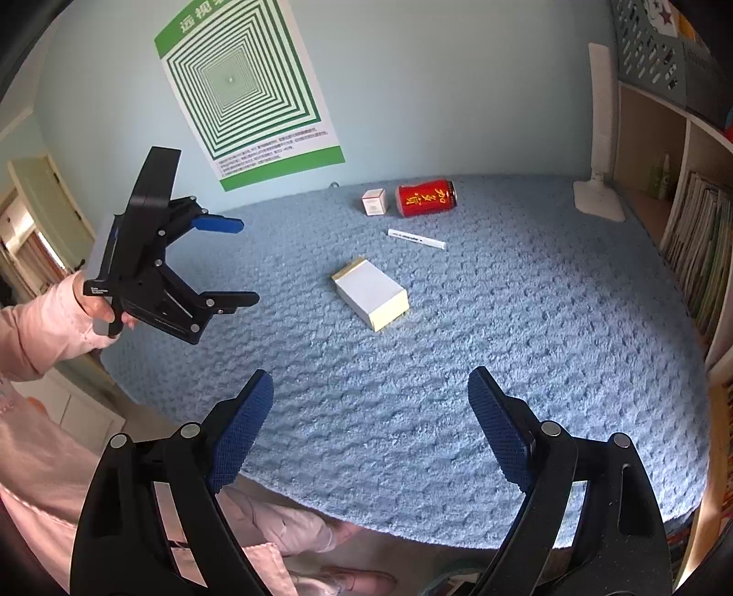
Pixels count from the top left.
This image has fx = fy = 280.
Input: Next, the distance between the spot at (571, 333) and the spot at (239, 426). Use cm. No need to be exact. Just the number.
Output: 36
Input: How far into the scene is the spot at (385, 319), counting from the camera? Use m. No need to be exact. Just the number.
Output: 0.37
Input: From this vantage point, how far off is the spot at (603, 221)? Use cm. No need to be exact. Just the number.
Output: 38
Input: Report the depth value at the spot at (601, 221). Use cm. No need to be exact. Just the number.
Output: 39
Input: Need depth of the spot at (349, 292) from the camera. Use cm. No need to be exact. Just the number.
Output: 39
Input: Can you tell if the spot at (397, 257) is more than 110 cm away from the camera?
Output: No
